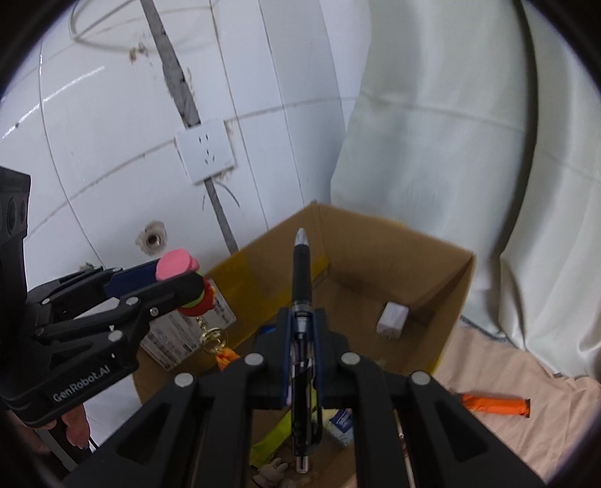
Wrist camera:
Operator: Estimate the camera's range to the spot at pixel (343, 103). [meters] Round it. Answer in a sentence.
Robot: Looking through the camera, the spot at pixel (343, 103) is about 0.31 m away.
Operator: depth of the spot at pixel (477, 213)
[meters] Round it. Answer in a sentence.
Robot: The spot at pixel (477, 213) appears at a camera distance of 0.20 m.
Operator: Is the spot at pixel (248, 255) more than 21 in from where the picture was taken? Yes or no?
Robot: No.
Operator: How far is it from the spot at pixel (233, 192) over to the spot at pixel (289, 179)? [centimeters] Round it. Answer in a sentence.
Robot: The real-world distance between the spot at pixel (233, 192) and the spot at pixel (289, 179) is approximately 12 cm.
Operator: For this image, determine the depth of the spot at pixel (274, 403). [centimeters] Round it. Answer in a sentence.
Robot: The spot at pixel (274, 403) lies at roughly 7 cm from the camera.
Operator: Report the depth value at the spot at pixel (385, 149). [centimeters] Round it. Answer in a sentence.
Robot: From the viewpoint of this photo, the spot at pixel (385, 149) is 21 cm away.
